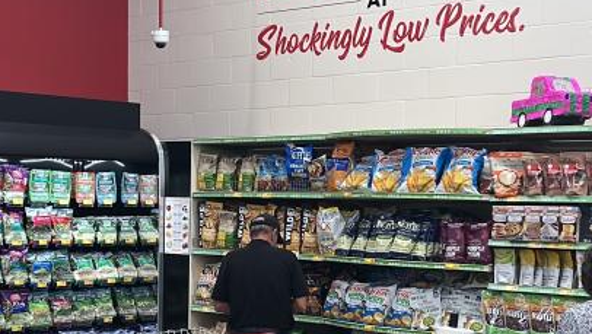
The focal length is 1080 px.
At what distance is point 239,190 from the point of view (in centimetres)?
743

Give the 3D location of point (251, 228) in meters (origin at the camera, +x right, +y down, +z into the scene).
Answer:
(-0.28, 0.39, 6.79)

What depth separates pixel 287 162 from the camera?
7.13 meters

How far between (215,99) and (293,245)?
1.65 metres

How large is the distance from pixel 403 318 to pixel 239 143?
180 cm

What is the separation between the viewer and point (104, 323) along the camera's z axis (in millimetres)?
7480

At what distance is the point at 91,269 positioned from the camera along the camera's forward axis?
735 cm

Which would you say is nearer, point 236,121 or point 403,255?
point 403,255

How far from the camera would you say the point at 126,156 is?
751cm

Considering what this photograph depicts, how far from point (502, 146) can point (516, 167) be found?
1.68 feet

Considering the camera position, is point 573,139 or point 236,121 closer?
point 573,139

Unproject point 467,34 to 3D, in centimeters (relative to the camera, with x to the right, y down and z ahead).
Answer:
(109, -84, 699)

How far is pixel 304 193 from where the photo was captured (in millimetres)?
7039

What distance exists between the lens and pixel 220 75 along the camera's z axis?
8.27m

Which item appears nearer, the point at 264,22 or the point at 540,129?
the point at 540,129

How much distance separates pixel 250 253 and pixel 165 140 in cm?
191

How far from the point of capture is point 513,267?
6.11m

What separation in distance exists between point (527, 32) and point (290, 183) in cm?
177

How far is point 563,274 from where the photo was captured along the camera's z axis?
19.5ft

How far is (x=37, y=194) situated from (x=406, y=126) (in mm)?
2492

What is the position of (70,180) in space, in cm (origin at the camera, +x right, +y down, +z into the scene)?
(-153, 9, 729)
